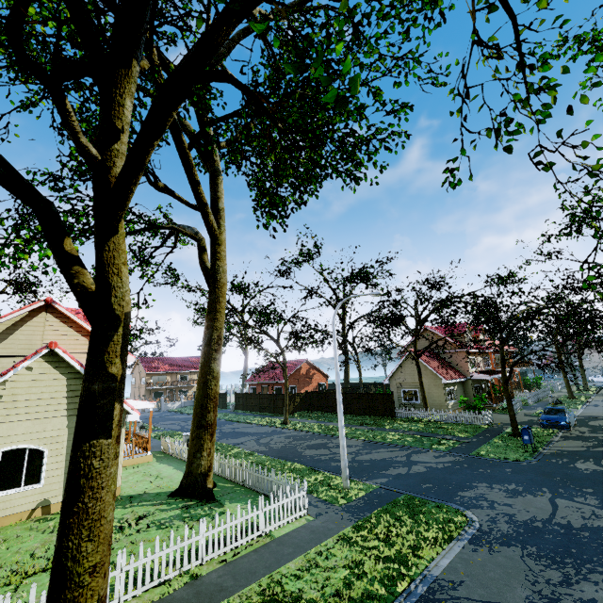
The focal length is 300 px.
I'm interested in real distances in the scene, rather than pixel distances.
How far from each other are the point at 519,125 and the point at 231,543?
13.0 meters

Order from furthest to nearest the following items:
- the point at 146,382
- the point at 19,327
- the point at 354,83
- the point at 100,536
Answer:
the point at 146,382 > the point at 19,327 > the point at 100,536 > the point at 354,83

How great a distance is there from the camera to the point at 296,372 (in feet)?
160

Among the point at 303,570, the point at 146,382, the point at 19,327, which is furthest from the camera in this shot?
the point at 146,382

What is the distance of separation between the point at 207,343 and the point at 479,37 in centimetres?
1328

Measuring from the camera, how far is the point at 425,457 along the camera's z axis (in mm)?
17172

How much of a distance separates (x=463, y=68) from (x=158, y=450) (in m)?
25.7

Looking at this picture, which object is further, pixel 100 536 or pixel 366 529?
pixel 366 529

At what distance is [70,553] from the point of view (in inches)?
169

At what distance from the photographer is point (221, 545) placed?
8.67 metres

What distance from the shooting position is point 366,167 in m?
14.5

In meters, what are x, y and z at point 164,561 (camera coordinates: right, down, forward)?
(-3.48, 6.59, 7.66)

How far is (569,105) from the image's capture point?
5.04 metres

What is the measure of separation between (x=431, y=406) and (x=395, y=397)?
4120 millimetres

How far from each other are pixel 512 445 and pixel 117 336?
73.4 feet

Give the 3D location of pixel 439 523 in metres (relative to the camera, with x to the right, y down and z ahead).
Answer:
(4.56, 7.32, 9.95)

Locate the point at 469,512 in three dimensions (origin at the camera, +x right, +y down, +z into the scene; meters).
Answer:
(5.90, 7.39, 10.59)

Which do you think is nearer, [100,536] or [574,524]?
[100,536]

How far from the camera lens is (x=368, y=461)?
17047 millimetres

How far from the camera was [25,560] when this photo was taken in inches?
335

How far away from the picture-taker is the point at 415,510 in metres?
10.8

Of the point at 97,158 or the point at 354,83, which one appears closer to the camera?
the point at 354,83

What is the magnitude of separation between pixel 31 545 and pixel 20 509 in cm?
262
